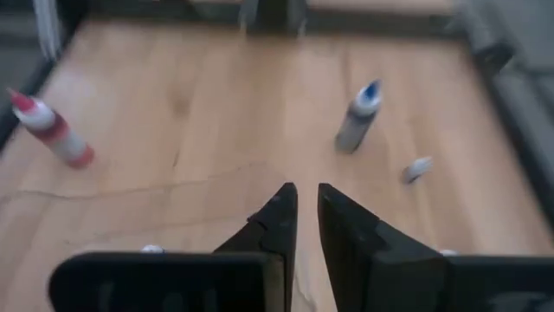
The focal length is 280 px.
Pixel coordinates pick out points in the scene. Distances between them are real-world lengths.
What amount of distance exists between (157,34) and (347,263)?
555 millimetres

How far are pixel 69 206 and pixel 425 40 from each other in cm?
63.6

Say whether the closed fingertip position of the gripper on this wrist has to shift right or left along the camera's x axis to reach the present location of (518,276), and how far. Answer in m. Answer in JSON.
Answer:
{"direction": "right", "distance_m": 0.019}

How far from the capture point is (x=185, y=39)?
50.6 centimetres

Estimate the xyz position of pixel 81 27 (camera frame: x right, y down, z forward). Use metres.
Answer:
(-0.358, -0.234, 0.511)

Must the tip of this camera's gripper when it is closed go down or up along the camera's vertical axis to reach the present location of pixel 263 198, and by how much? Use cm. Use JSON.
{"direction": "down", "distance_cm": 3.6}

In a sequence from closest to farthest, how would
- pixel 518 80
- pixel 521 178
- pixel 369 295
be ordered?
pixel 369 295 → pixel 521 178 → pixel 518 80

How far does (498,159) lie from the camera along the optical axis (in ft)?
1.305

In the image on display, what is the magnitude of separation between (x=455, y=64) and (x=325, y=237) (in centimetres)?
54.6

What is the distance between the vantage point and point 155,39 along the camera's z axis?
0.502 m

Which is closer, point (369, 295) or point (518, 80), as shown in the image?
point (369, 295)

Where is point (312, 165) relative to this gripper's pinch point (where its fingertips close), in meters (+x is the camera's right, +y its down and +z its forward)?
(0.039, -0.003, 0.270)

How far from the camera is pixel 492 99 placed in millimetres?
448

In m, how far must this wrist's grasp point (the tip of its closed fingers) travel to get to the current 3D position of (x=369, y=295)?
0.049

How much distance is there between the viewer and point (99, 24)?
51.8 centimetres

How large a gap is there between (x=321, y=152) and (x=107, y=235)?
0.282 meters

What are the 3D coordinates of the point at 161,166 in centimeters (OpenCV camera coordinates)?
(-15.1, 1.6, 36.7)

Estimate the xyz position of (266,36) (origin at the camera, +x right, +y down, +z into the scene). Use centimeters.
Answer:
(-1.9, -21.9, 52.2)

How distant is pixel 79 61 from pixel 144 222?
0.324 meters

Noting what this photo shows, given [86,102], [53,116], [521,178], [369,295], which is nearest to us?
[369,295]

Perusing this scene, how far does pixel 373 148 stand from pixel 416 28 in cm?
29.3

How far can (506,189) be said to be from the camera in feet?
1.220

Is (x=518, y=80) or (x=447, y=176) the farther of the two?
(x=518, y=80)

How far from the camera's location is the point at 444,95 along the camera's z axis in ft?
1.511

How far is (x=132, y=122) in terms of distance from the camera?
1.324 ft

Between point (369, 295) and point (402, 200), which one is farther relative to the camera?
point (402, 200)

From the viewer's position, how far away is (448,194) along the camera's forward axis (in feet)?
1.195
